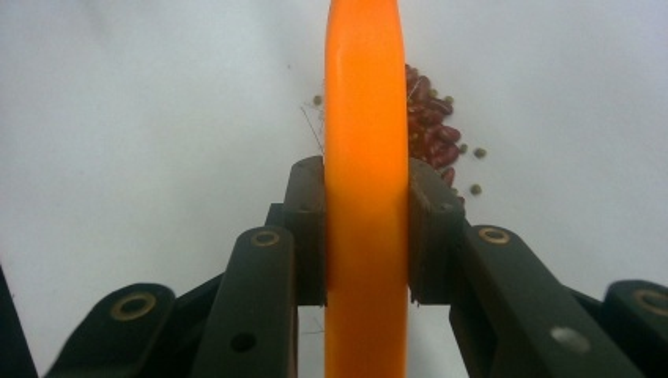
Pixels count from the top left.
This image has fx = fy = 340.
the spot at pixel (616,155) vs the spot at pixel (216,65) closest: The spot at pixel (616,155).
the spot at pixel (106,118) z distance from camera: 8.4 inches.
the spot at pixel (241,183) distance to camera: 7.6 inches.
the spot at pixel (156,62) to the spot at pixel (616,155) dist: 10.5 inches.
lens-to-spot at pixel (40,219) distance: 8.1 inches.
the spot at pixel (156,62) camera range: 8.5 inches.
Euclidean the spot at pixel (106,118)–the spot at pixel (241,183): 4.0 inches.
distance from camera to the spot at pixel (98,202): 8.0 inches.
